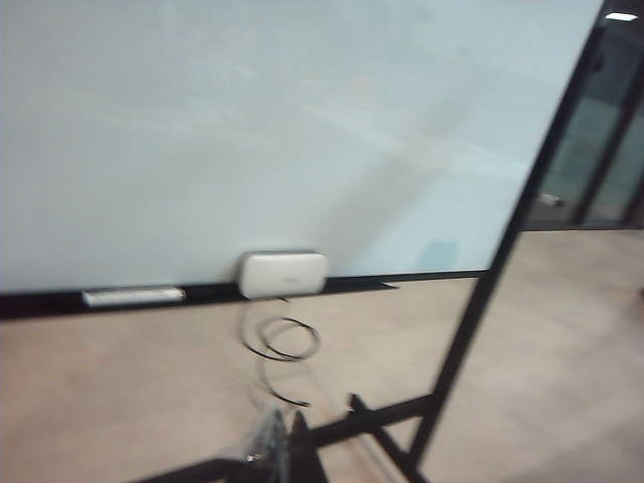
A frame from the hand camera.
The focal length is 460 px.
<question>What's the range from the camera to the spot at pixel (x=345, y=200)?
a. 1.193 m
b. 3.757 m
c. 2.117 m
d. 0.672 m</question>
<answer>d.</answer>
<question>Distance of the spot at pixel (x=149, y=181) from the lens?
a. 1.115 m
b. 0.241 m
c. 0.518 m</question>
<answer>c.</answer>
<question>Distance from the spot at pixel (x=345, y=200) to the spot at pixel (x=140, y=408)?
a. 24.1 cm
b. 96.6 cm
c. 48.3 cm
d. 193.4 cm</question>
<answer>b.</answer>
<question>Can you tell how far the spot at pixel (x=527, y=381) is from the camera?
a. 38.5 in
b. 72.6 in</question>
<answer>b.</answer>
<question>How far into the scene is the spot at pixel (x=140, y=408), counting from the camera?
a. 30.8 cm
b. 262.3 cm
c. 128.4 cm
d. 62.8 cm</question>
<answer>c.</answer>
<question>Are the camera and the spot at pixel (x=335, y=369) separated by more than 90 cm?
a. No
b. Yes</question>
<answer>b.</answer>
